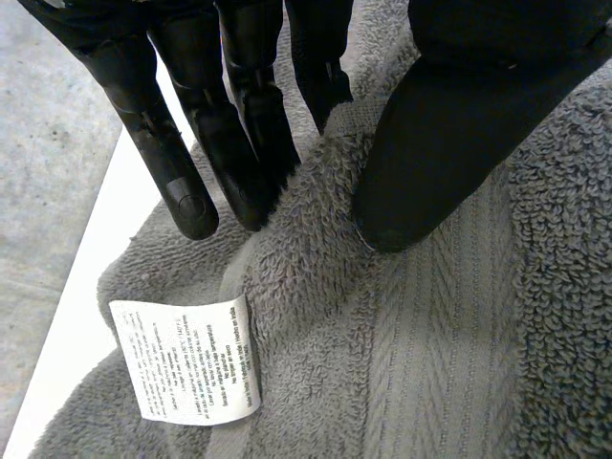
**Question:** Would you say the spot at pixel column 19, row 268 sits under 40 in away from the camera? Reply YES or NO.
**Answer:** YES

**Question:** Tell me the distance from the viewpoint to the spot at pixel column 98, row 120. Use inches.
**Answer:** around 22.4 in

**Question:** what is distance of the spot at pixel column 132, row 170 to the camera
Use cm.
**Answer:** around 45.2 cm

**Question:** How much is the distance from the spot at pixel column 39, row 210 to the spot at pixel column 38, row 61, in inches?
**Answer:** around 8.5 in

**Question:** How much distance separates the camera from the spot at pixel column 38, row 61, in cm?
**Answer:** around 52.0 cm

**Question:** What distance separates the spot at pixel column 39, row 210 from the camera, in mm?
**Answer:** around 487 mm

